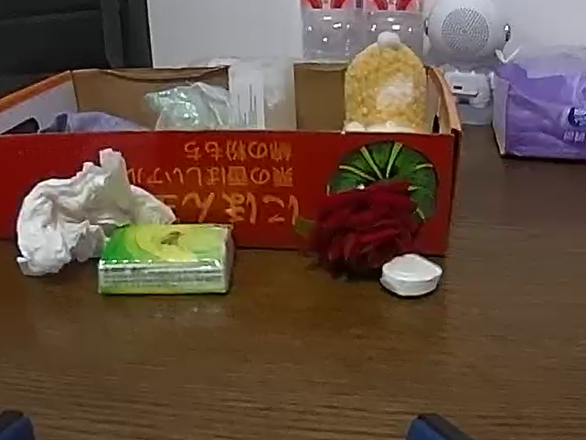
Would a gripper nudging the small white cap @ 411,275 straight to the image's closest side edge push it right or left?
right

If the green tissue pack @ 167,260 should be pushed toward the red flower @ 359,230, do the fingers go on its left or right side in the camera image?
left

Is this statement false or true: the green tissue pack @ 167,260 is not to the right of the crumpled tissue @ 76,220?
false

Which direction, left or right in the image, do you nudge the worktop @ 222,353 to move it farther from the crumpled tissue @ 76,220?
right

